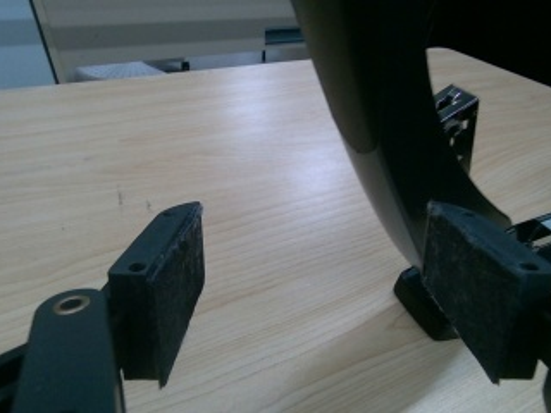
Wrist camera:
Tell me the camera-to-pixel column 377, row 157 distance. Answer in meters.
0.116 m

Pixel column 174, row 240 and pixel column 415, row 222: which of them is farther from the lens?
pixel column 415, row 222

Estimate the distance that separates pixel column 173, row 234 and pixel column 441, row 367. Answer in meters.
0.189 m

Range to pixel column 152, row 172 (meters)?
0.340 m

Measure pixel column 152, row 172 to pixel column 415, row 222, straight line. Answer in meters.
0.273 m

